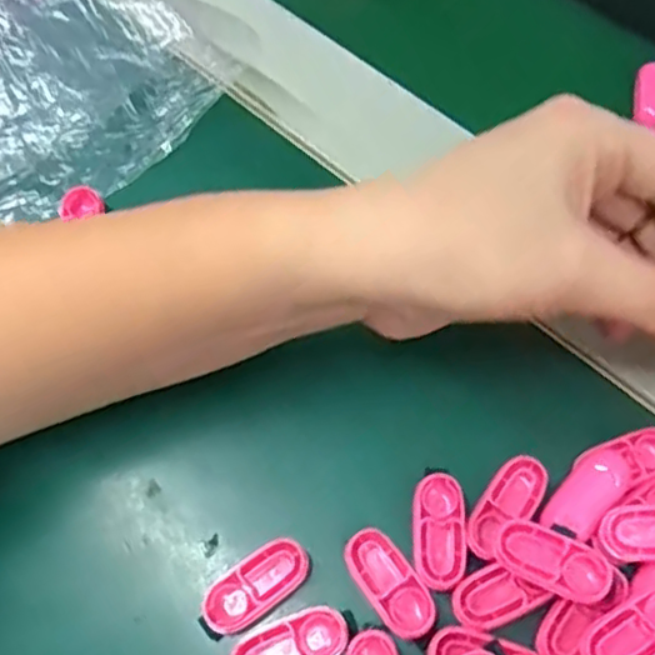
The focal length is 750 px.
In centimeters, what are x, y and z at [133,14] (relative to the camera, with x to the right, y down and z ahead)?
(-6.9, -11.2, 27.2)

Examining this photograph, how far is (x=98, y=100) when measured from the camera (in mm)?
294

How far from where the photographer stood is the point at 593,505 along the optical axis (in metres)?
0.22

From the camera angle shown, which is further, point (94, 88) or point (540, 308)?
point (94, 88)

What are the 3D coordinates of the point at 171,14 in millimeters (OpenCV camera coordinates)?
(-56, -112, 270)

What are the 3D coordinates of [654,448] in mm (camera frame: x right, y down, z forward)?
(105, 39, 236)

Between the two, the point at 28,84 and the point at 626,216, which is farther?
the point at 28,84

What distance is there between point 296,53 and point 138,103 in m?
0.07

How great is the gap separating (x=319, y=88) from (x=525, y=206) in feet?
0.48

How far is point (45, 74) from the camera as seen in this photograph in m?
0.28

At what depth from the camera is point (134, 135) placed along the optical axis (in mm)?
312

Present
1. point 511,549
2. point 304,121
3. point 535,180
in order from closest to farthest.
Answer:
1. point 535,180
2. point 511,549
3. point 304,121

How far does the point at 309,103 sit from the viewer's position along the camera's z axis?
1.033 ft

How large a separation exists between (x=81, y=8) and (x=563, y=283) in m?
0.20

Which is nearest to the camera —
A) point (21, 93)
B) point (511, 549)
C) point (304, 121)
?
point (511, 549)

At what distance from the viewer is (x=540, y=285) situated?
194 millimetres

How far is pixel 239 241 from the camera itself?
20.1 centimetres

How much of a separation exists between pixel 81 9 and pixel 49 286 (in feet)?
0.41

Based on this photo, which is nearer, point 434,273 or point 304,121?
point 434,273

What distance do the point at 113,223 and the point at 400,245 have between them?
0.267ft

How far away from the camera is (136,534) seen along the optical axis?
0.803 ft

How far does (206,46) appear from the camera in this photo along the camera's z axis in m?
0.29

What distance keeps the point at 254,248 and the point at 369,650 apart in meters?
0.12
